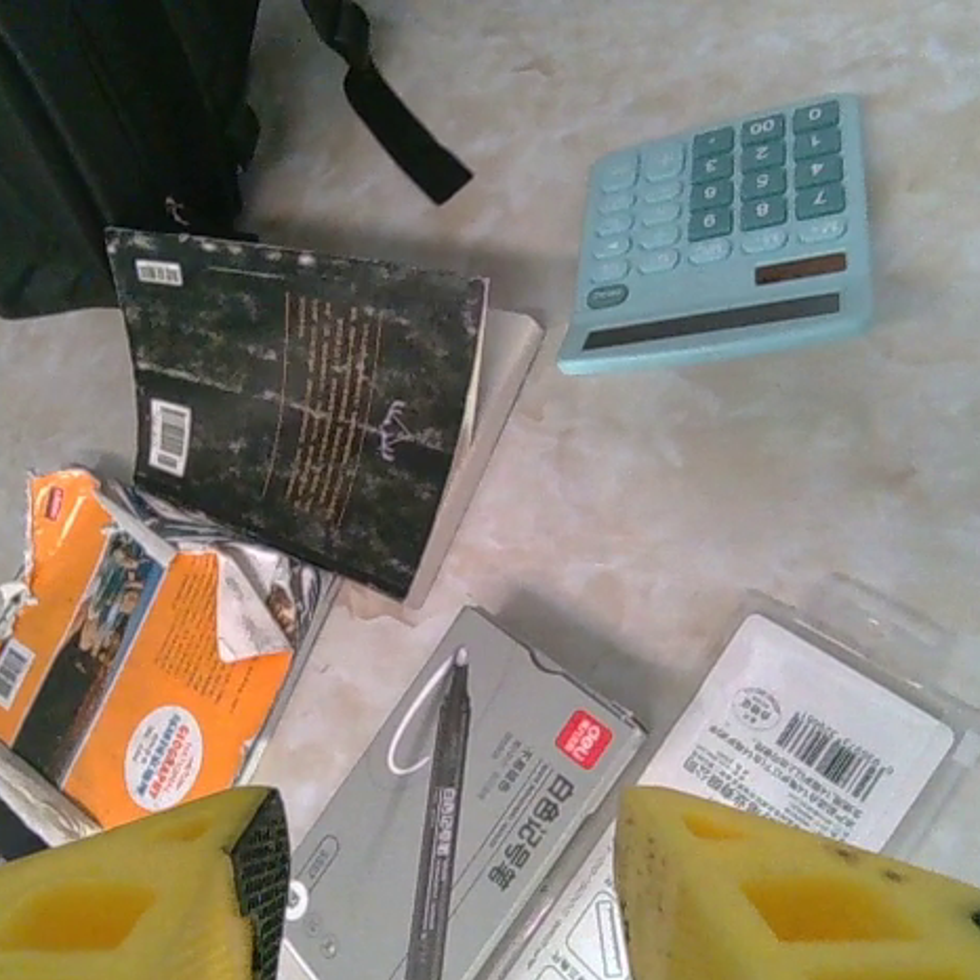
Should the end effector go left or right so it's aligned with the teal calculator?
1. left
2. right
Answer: 2.
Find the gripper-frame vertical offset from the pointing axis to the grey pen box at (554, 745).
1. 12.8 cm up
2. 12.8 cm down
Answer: 2.
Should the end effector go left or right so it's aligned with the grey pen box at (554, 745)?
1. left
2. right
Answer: 2.
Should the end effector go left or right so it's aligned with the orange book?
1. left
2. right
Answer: 1.
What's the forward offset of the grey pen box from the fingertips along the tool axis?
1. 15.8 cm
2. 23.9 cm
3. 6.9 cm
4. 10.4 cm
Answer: 1.
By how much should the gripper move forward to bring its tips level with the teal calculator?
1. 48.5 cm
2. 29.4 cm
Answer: 2.
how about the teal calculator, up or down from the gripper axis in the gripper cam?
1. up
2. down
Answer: 1.
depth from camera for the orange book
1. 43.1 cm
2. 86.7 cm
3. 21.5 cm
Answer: 1.
